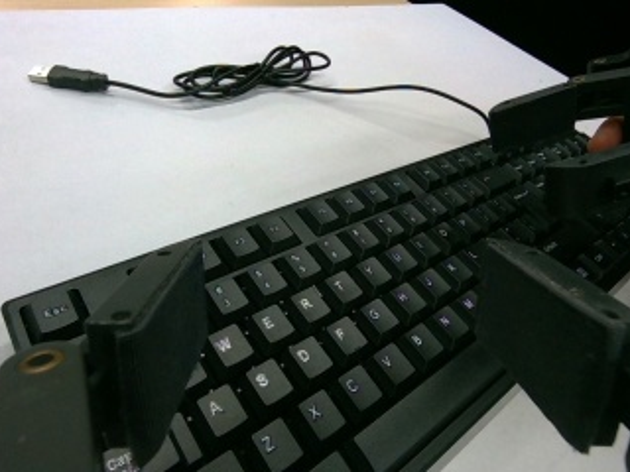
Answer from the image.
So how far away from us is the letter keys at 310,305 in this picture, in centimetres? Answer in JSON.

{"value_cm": 17.6}

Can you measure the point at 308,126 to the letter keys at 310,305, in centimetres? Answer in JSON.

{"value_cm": 17.2}

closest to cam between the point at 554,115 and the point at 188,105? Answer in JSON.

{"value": "point at 554,115"}

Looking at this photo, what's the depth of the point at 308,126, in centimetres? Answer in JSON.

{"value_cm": 31.0}

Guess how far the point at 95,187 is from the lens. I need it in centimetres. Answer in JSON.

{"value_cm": 22.0}

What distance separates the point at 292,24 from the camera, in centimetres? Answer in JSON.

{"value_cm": 43.0}

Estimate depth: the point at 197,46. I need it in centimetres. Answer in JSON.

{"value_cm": 35.3}

